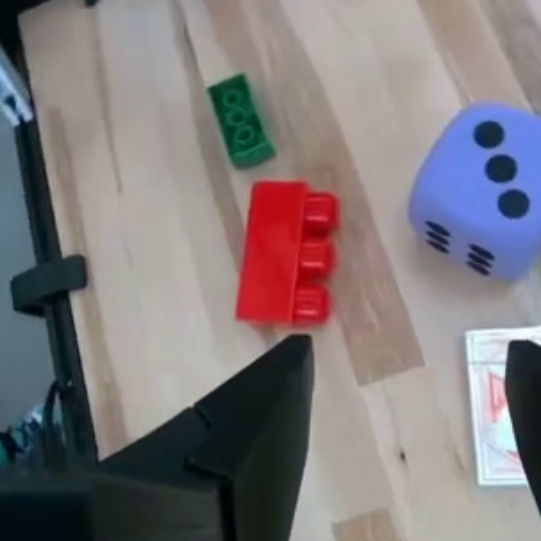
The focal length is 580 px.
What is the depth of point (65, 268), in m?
0.42
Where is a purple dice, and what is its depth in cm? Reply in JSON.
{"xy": [500, 170], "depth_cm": 31.7}
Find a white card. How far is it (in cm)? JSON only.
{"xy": [495, 449], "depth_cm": 33.9}
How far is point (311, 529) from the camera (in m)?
0.36
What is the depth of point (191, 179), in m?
0.44
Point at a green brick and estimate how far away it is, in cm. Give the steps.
Location: (231, 95)
Edge pixels: (223, 80), (256, 165)
Apparent size = √((256 − 223)² + (165 − 80)²) = 91 px
Physical size ≈ 7.0 cm
Distance = focal length × physical size / apparent size = 580 × 7.0 / 91 = 44.6 cm
